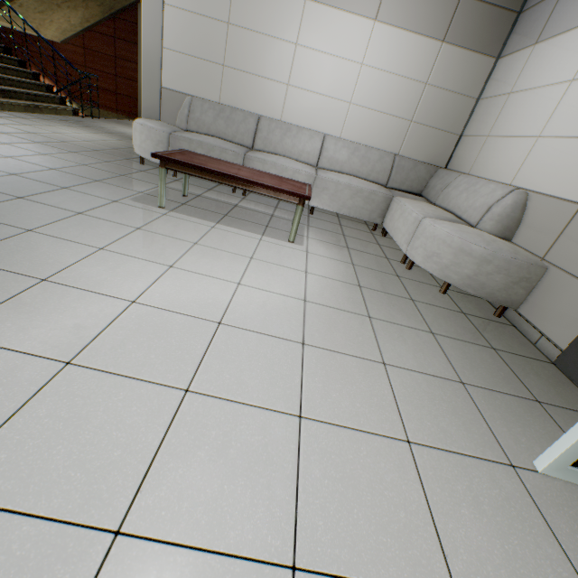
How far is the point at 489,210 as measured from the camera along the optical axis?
3.06 metres

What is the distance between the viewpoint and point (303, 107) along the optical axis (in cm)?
454

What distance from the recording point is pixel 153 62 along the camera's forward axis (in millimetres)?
4379

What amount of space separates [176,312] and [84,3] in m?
11.1

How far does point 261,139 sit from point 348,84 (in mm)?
1528

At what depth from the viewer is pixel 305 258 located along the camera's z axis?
2854mm

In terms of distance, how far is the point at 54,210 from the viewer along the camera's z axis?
239cm

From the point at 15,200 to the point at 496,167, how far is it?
16.4ft

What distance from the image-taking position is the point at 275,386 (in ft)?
4.50

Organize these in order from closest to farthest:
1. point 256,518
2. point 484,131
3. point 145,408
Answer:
point 256,518 → point 145,408 → point 484,131

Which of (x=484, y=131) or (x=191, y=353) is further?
(x=484, y=131)

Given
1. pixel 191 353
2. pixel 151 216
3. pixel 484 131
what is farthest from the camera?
pixel 484 131

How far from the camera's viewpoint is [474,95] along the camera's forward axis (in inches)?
170

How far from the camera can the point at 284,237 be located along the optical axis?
3.25 m

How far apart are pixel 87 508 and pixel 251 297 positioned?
4.40ft

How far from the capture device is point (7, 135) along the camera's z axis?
159 inches

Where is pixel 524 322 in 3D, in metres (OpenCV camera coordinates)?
(2.13, 0.31, 2.62)

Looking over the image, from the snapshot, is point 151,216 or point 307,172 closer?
point 151,216

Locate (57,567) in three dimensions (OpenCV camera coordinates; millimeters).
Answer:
(-570, 686, 711)

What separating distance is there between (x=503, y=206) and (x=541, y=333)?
133 centimetres

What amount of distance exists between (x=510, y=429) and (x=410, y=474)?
766mm

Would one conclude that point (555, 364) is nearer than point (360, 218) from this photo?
Yes

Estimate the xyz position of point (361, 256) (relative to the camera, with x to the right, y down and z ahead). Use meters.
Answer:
(0.84, -0.37, 3.32)
